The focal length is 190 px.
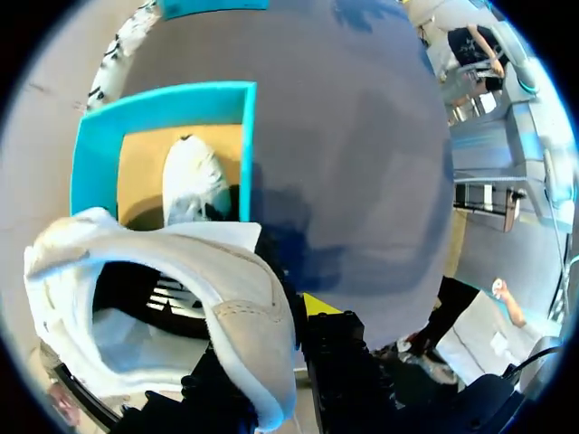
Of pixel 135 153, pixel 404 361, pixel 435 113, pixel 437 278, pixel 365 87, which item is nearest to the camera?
pixel 135 153

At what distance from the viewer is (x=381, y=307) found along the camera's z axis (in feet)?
1.463

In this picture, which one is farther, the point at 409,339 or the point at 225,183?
the point at 409,339

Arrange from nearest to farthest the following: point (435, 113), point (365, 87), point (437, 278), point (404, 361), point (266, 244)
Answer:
1. point (266, 244)
2. point (365, 87)
3. point (435, 113)
4. point (437, 278)
5. point (404, 361)

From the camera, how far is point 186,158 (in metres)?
0.242

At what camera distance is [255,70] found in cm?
30.4

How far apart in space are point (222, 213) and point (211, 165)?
72mm

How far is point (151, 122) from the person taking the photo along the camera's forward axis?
242mm

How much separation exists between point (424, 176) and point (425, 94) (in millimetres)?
302

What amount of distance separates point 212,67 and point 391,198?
19.83 inches

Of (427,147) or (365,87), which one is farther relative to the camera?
(427,147)

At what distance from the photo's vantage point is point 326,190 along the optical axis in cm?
36.9

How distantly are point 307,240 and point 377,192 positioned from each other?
19.5 centimetres

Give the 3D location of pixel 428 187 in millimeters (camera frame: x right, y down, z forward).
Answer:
(397, -96, 428)

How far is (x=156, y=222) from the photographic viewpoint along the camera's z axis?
0.303 meters

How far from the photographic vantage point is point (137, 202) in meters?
0.289

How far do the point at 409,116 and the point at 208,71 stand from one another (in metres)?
0.514

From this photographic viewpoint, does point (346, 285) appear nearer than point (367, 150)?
No

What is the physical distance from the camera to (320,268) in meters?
0.389

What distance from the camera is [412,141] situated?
0.400m

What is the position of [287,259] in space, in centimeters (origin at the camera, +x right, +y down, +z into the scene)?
(-0.1, 7.4, 37.1)

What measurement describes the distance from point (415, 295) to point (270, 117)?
2.074ft

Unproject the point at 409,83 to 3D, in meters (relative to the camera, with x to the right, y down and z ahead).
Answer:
(0.372, -0.422, 0.379)
